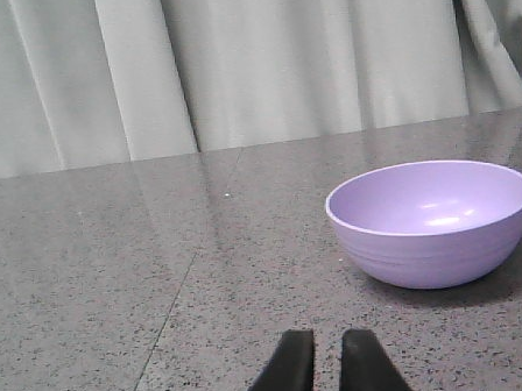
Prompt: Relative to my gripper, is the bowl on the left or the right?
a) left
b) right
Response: b)

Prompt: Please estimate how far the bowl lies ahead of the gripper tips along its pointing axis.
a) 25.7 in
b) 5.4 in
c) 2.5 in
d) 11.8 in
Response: d)

